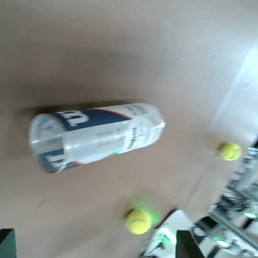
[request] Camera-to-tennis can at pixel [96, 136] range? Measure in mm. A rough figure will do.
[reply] 342
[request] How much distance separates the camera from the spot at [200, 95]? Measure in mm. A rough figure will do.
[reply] 673
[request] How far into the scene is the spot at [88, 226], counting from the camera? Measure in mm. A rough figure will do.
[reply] 591
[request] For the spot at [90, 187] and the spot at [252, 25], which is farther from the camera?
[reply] spot at [252, 25]
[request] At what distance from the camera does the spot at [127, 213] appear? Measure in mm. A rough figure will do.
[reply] 711
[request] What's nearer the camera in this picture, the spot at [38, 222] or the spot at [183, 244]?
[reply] spot at [183, 244]
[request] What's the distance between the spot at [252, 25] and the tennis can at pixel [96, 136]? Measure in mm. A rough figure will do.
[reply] 555
